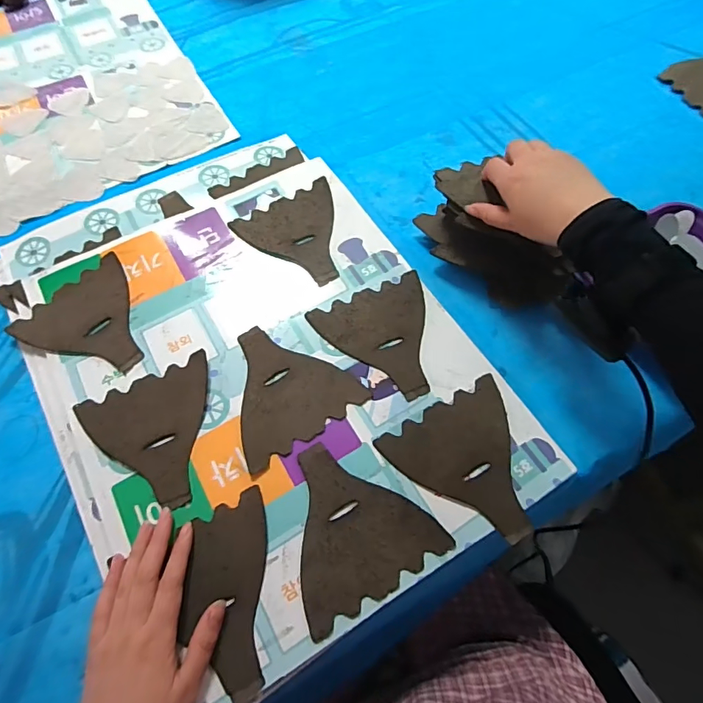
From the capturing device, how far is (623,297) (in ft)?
1.106

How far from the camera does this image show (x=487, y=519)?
1.306 ft

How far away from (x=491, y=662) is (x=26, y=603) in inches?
16.37

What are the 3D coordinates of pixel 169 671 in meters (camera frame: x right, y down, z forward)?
(-0.130, 0.228, 0.330)

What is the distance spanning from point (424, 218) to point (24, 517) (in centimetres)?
49.7

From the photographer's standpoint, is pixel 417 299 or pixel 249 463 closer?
pixel 249 463

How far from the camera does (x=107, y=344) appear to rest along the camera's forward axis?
1.523 ft

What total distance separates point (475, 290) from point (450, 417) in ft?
0.479

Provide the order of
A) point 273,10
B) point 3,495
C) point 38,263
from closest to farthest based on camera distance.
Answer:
point 3,495 < point 38,263 < point 273,10

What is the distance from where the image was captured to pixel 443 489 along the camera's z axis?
40.9 cm

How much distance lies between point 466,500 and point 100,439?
1.116 ft

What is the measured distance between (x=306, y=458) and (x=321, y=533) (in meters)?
0.064

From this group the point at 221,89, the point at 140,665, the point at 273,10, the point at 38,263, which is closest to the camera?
the point at 140,665

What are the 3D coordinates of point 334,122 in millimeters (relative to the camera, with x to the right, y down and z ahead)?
(-24, -325, 617)

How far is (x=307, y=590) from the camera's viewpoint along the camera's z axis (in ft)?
1.228

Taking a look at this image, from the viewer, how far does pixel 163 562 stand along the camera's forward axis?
369 millimetres

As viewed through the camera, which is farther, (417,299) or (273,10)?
(273,10)

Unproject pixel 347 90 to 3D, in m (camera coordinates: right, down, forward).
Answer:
(-0.006, -0.388, 0.645)

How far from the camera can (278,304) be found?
48.9 centimetres

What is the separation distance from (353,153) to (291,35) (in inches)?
11.01

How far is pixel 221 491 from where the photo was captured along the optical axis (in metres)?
0.404

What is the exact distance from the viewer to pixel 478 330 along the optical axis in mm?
481

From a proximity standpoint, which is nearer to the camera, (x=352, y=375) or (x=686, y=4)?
(x=352, y=375)
